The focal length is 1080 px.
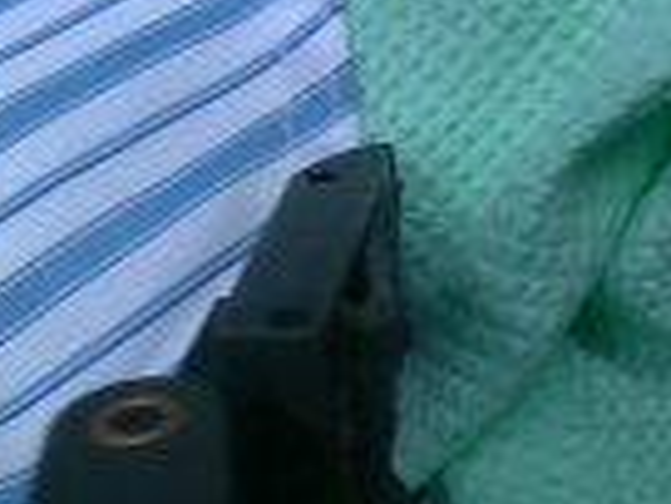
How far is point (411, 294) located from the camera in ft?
0.288

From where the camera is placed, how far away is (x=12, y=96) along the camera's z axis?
0.111m

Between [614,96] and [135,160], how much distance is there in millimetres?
48

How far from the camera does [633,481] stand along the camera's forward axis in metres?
0.097

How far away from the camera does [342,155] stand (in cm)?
9.0

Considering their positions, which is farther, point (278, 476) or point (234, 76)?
point (234, 76)

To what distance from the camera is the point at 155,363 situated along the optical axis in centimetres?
9.8

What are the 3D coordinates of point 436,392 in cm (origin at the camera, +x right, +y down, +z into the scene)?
(0.8, 1.1, 8.6)

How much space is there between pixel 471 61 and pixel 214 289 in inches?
1.21

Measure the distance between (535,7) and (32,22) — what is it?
0.055 m

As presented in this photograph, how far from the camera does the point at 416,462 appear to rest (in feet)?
0.282

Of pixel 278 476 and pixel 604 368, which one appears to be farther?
pixel 604 368

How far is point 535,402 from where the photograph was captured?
0.090m

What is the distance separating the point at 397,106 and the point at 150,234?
28 millimetres

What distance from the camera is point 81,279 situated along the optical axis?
103 mm

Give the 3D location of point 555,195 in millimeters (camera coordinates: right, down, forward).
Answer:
(17, -4, 83)

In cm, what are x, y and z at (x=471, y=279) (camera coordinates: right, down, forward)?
(1.1, 0.2, 8.5)

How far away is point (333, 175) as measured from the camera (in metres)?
0.087

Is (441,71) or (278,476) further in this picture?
(441,71)

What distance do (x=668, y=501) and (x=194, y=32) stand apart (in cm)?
6.6

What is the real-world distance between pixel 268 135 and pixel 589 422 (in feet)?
0.128
